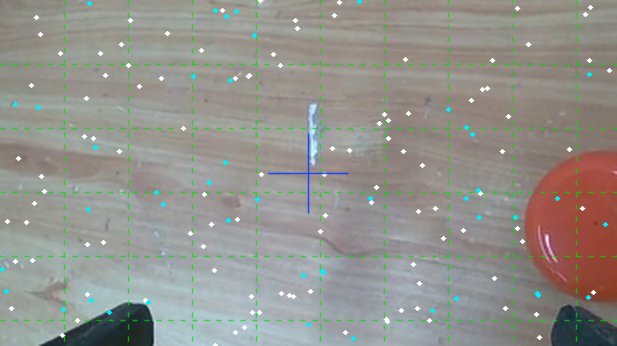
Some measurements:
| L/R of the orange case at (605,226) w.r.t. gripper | right |
